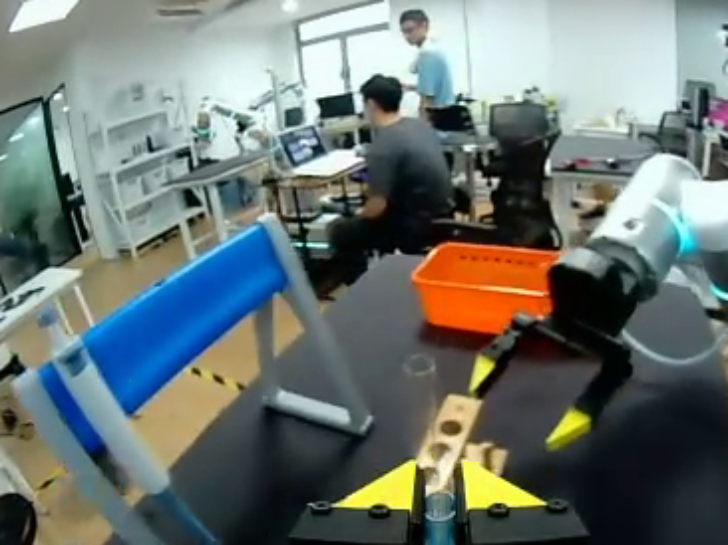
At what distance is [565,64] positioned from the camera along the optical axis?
425.9cm

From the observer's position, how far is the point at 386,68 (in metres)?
5.38

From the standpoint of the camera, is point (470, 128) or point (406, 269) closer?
point (406, 269)

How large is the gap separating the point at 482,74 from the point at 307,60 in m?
2.86

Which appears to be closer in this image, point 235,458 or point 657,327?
point 235,458

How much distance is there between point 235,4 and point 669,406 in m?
5.21

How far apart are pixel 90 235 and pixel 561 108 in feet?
20.80

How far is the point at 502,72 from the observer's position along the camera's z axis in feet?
15.26

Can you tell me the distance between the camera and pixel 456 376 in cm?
56.0

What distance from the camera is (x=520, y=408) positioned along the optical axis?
0.48 meters

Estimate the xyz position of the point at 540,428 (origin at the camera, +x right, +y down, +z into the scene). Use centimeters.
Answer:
(20.6, 18.6, 44.7)

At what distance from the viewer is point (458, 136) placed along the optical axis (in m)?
2.50

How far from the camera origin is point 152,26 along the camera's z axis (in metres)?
3.94

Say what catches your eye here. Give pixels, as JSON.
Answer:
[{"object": "orange bin", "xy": [486, 285]}]

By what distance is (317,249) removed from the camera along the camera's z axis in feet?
9.29

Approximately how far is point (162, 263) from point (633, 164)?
12.401 ft

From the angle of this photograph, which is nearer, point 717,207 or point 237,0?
point 717,207

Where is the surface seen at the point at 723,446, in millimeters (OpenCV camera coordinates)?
(419, 203, 334)
